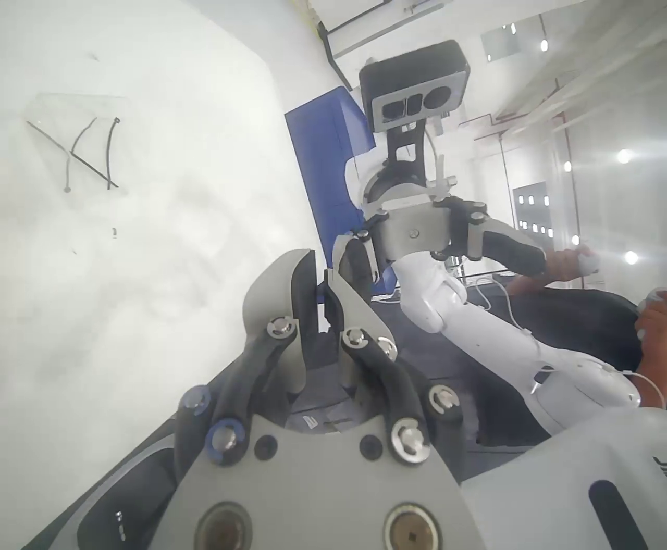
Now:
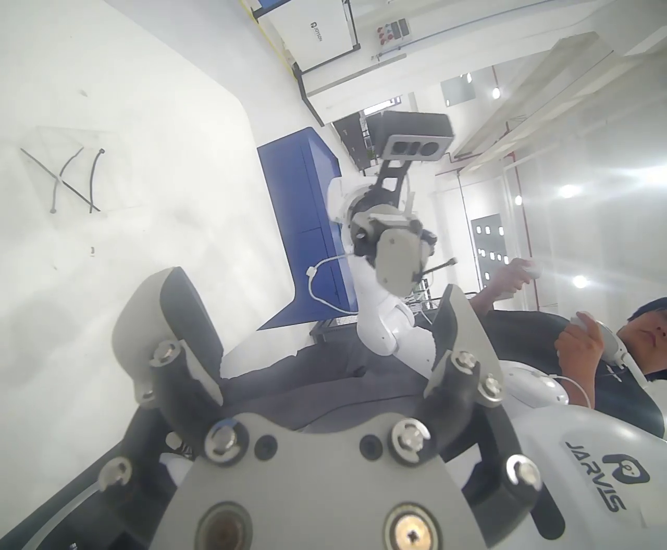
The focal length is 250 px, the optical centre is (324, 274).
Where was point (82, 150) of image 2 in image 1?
[95, 120]
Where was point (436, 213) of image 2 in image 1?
[474, 182]
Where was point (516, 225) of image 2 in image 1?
[564, 194]
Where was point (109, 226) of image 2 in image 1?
[130, 205]
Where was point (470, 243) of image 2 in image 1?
[511, 214]
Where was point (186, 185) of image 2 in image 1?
[210, 156]
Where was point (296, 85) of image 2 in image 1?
[322, 47]
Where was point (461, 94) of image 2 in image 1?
[504, 48]
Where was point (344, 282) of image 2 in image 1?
hidden
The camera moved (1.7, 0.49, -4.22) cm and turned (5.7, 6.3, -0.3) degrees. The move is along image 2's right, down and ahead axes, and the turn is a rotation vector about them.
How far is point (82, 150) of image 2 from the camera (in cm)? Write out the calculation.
Match in image 1: (95, 120)
Lens distortion: too large to triangulate
Depth by eye ~ 28.2 cm
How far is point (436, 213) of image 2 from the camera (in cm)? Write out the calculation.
Match in image 1: (474, 182)
Lens distortion: small
Without the rotation = (474, 182) rotated by (-5.7, -6.3, 0.3) degrees = (435, 214)
Parallax in x = 435 - 436 = -1 px, too small to triangulate
Depth by eye ~ 679.1 cm
